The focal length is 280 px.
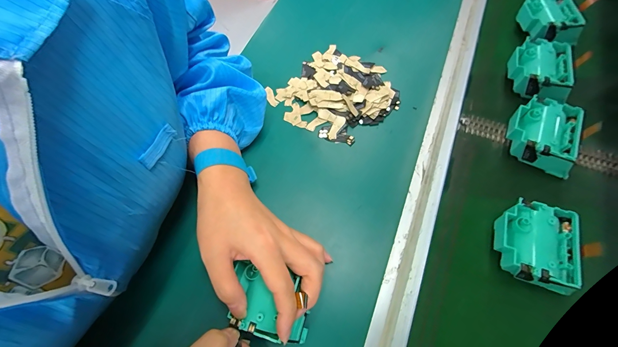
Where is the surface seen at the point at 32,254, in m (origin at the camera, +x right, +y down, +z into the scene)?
(-0.174, 0.051, 0.176)

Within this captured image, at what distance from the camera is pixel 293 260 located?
0.813ft

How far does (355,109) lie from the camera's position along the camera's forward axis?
373 millimetres

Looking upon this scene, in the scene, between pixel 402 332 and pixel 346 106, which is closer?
pixel 402 332

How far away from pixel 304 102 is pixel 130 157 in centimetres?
23.5

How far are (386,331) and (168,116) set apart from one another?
0.925 ft

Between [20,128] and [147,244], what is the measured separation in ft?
0.460

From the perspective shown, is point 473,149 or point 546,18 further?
point 546,18

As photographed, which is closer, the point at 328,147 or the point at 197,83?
the point at 197,83

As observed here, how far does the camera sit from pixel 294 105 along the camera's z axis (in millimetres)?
391

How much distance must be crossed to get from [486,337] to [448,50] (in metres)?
0.386

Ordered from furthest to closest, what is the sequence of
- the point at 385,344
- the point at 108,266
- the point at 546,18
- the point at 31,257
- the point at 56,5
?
1. the point at 546,18
2. the point at 385,344
3. the point at 108,266
4. the point at 31,257
5. the point at 56,5

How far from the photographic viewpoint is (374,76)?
0.405 m

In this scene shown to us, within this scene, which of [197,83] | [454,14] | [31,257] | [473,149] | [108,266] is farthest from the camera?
[454,14]

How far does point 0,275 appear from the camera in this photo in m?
0.163

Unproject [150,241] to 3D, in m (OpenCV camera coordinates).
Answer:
(-0.144, 0.062, 0.254)

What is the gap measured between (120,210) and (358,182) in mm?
246

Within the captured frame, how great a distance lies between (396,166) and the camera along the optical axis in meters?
0.348

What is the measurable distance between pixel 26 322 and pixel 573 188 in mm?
522

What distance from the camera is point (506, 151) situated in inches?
14.03

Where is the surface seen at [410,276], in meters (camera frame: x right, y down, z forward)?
(0.106, 0.108, 0.293)

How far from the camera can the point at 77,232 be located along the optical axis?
0.633 feet

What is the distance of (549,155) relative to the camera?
0.312 m
